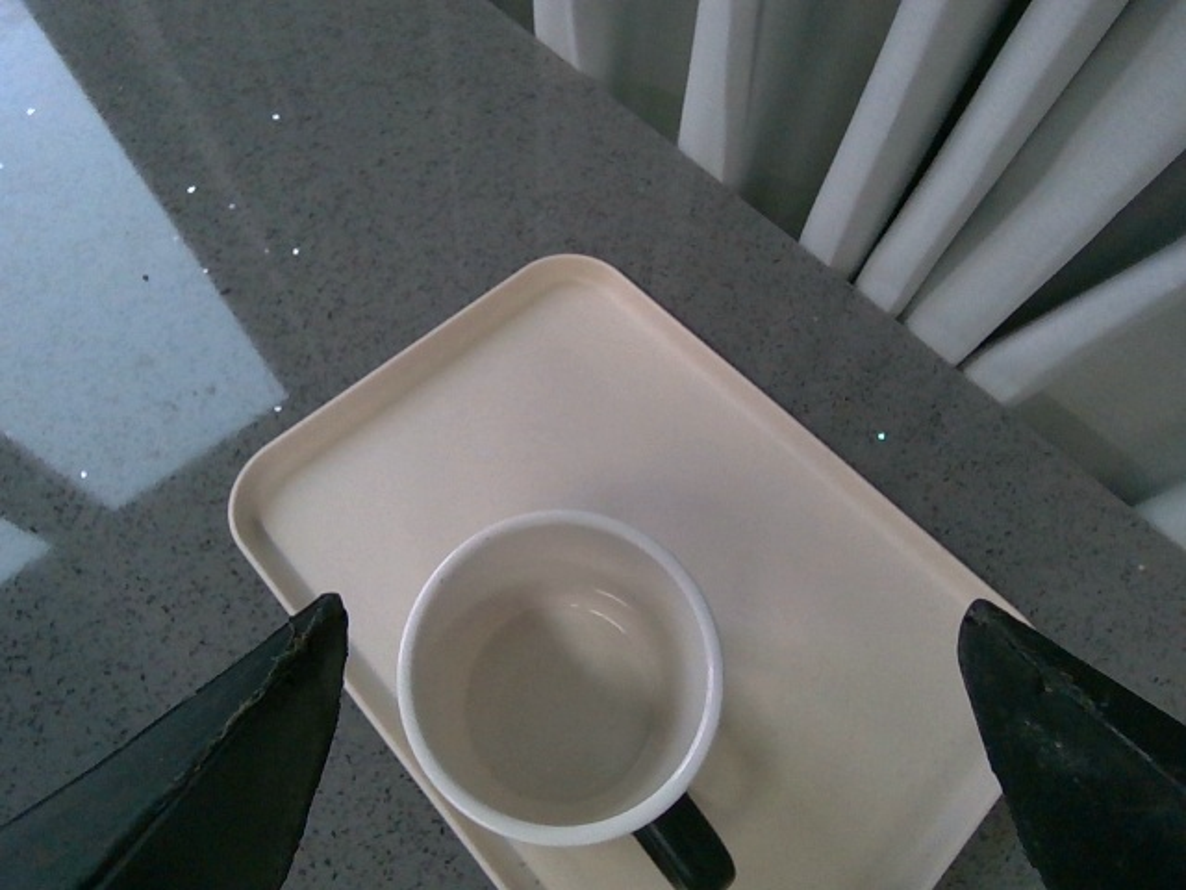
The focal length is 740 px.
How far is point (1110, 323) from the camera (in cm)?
29.5
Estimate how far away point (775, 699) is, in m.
0.293
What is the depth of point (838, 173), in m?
0.359
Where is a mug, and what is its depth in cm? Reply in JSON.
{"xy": [558, 675], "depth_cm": 29.3}
